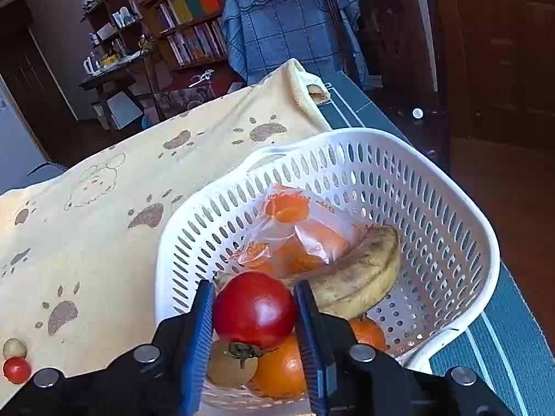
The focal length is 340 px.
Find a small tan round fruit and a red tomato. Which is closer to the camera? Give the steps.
Small tan round fruit: at (12, 348), depth ≈ 25.0 cm
Red tomato: at (253, 311), depth ≈ 10.5 cm
Comparison: 10.5 < 25.0
Closer: red tomato
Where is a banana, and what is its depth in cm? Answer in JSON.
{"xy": [356, 281], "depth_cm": 14.9}
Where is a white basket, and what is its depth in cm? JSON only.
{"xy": [371, 175], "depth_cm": 22.5}
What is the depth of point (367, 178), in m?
0.23
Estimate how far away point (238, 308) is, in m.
0.11
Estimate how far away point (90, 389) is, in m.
0.07
